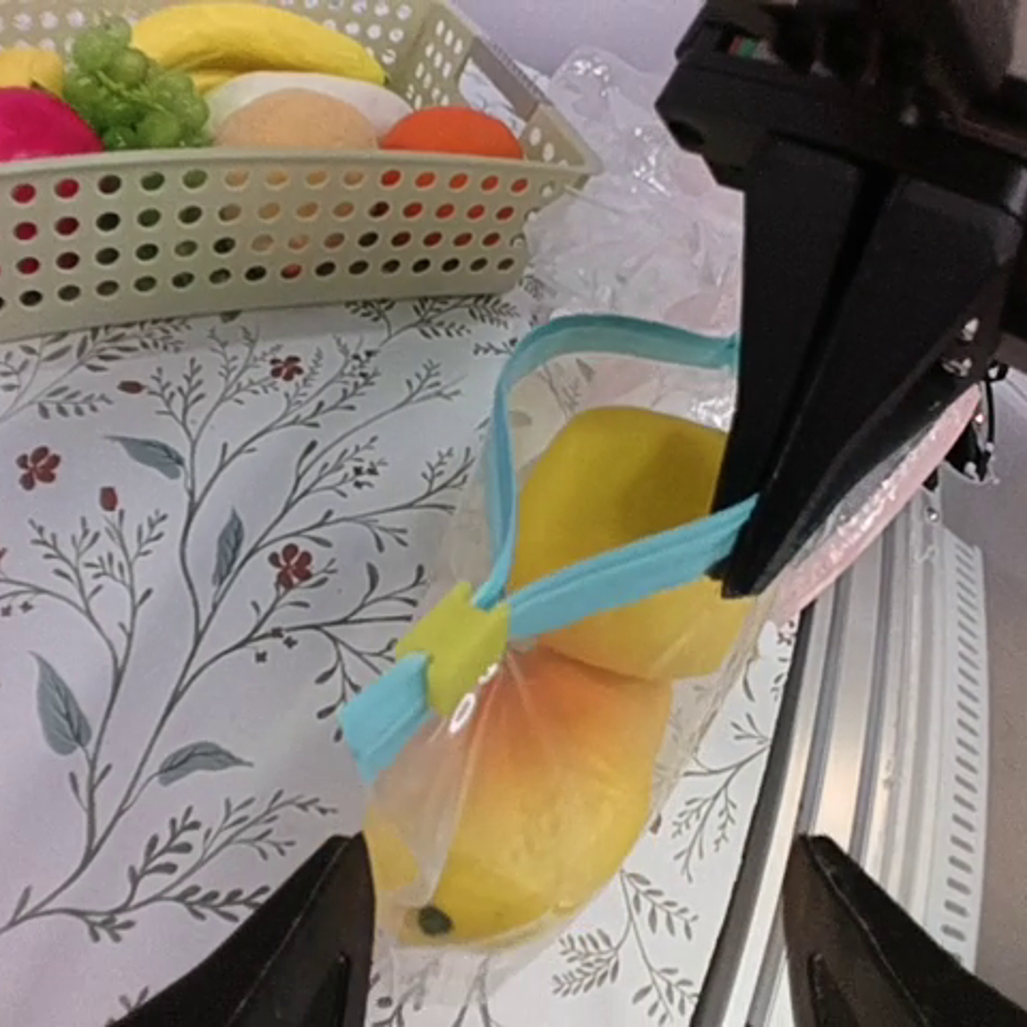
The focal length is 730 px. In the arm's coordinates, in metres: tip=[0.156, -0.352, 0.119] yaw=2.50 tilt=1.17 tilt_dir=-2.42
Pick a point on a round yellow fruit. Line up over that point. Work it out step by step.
Round yellow fruit: at (553, 854)
Going straight down, the gripper lands at: (475, 903)
Error right in the picture ≈ 0.014 m
Error up in the picture ≈ 0.010 m
Picture right, in the arm's axes = (cos(yaw), sin(yaw)) = (cos(2.50), sin(2.50)) = (-0.801, 0.598)
Picture up, in the arm's axes = (-sin(yaw), cos(yaw)) = (-0.598, -0.801)
Move = error right * picture right + error up * picture up = 0.014 * (-0.801, 0.598) + 0.010 * (-0.598, -0.801) = (-0.017, 0.000) m
New position = tip + move = (0.156, -0.352) + (-0.017, 0.000) = (0.139, -0.352) m
Distance to move = sqrt((-0.017)^2 + 0.000^2) = 0.017 m
Lined up to begin with (within 0.02 m)? 0.017 < 0.02, so yes
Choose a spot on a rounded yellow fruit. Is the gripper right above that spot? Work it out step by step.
Rounded yellow fruit: at (623, 476)
Going straight down, the gripper lands at: (475, 903)
Error right in the picture ≈ 0.020 m
Error up in the picture ≈ 0.094 m
Picture right, in the arm's axes = (cos(yaw), sin(yaw)) = (cos(2.50), sin(2.50)) = (-0.801, 0.598)
Picture up, in the arm's axes = (-sin(yaw), cos(yaw)) = (-0.598, -0.801)
Move = error right * picture right + error up * picture up = 0.020 * (-0.801, 0.598) + 0.094 * (-0.598, -0.801) = (-0.072, -0.063) m
New position = tip + move = (0.156, -0.352) + (-0.072, -0.063) = (0.084, -0.415) m
Distance to move = sqrt((-0.072)^2 + (-0.063)^2) = 0.096 m
Lined up (within 0.02 m)? 0.096 >= 0.02, so no
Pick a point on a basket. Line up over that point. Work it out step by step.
Basket: at (31, 247)
Going straight down, the gripper lands at: (475, 903)
Error right in the picture ≈ -0.170 m
Error up in the picture ≈ 0.164 m
Picture right, in the arm's axes = (cos(yaw), sin(yaw)) = (cos(2.50), sin(2.50)) = (-0.801, 0.598)
Picture up, in the arm's axes = (-sin(yaw), cos(yaw)) = (-0.598, -0.801)
Move = error right * picture right + error up * picture up = -0.170 * (-0.801, 0.598) + 0.164 * (-0.598, -0.801) = (0.038, -0.233) m
New position = tip + move = (0.156, -0.352) + (0.038, -0.233) = (0.194, -0.585) m
Distance to move = sqrt(0.038^2 + (-0.233)^2) = 0.236 m
Lined up to begin with (within 0.02 m)? 0.236 >= 0.02, so no
